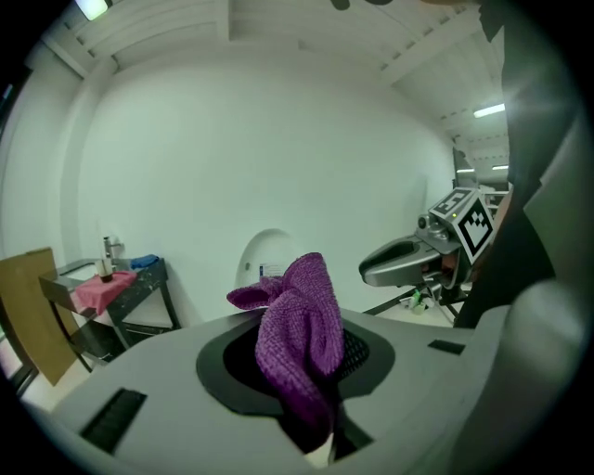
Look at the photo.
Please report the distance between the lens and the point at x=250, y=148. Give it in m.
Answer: 0.80 m.
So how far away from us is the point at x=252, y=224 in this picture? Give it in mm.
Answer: 861 mm.
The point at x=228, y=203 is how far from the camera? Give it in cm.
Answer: 80 cm.
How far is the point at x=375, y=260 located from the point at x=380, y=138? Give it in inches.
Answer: 60 in.
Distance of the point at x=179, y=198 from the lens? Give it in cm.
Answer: 71 cm.
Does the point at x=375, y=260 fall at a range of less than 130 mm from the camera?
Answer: Nope.
